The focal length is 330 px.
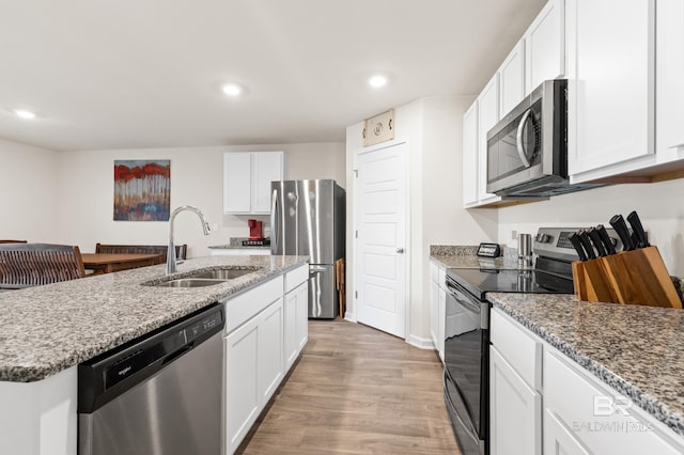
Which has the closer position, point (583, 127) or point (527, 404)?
point (527, 404)

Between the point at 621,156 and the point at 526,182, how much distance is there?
0.55 m

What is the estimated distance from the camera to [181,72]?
2.73 meters

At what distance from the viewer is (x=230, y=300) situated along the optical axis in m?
1.47

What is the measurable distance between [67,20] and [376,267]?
10.5 ft

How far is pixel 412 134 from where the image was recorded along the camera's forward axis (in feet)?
10.9

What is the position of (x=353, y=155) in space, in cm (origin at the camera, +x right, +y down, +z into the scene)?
(14, -88, 404)

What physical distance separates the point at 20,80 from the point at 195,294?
3118 millimetres

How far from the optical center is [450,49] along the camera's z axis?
2.39 metres

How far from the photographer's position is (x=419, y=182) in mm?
3246

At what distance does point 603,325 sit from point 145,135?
5.30 m

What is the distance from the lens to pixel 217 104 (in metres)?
3.46

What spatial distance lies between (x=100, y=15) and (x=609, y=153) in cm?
271

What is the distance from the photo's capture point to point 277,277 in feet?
7.18

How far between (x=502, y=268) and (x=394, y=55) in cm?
171

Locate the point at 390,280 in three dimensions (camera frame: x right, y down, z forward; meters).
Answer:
(0.52, 0.57, 3.54)

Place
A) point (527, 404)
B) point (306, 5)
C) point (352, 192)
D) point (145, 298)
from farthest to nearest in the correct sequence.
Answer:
point (352, 192), point (306, 5), point (145, 298), point (527, 404)

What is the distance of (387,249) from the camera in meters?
3.58

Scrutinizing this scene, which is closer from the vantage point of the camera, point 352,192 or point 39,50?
point 39,50

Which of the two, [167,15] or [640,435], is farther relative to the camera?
[167,15]

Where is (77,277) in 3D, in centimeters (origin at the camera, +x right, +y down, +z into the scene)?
(-240, 45, 299)

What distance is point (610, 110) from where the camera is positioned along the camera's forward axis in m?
1.08

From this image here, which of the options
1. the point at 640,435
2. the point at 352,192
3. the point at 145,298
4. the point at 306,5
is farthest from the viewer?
the point at 352,192
